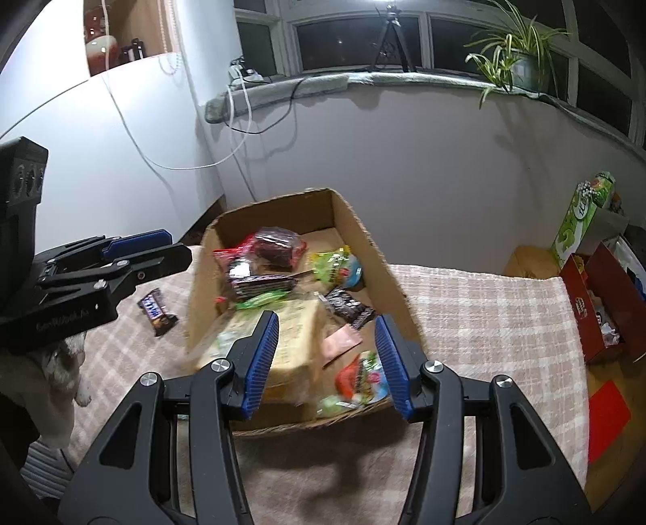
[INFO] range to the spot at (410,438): 14.6 cm.
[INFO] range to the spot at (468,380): 7.2 cm.
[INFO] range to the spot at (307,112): 52.9 cm.
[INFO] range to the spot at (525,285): 22.4 cm.
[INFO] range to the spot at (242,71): 63.1 cm.
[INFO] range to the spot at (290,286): 23.9 cm.
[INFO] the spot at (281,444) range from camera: 15.5 cm.
